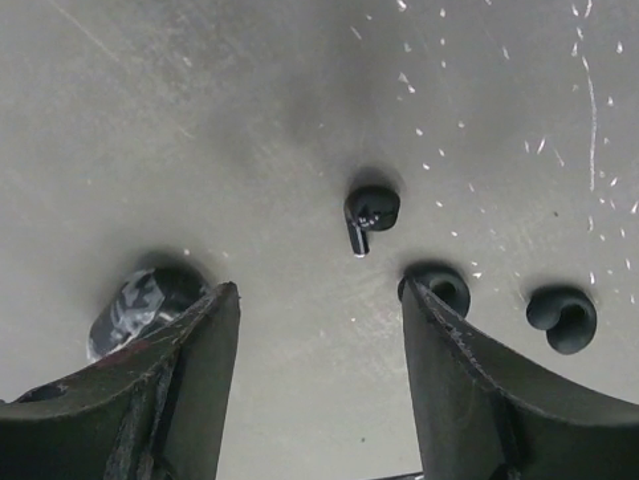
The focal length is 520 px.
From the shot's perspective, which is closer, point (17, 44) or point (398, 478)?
point (17, 44)

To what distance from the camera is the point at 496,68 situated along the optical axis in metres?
0.14

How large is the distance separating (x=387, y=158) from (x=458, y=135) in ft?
0.07

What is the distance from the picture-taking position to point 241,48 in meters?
0.15

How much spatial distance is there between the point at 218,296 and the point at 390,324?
0.11m

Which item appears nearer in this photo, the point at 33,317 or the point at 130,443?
the point at 130,443

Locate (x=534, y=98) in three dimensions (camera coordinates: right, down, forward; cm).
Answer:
(6.2, -4.1, 14.6)

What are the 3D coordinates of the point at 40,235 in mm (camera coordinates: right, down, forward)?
(-111, -2, 209)

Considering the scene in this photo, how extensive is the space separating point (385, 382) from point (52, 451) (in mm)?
208

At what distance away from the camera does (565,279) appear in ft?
0.62

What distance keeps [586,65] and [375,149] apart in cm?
6.4

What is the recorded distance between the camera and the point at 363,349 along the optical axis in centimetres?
23.0

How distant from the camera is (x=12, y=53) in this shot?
0.16 metres

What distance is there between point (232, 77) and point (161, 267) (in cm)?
8.6

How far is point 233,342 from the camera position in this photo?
0.14 metres

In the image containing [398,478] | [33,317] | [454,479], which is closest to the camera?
[454,479]

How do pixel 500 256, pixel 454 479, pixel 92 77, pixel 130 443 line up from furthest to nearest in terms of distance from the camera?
pixel 500 256 > pixel 92 77 > pixel 454 479 > pixel 130 443

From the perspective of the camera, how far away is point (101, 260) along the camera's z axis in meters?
0.21

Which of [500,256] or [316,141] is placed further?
[500,256]

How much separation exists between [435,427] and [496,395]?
0.04 m

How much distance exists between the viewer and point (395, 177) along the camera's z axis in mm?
170

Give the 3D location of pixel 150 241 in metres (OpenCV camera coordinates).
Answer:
(-0.065, 0.001, 0.203)

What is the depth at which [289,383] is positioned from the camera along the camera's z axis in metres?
0.26
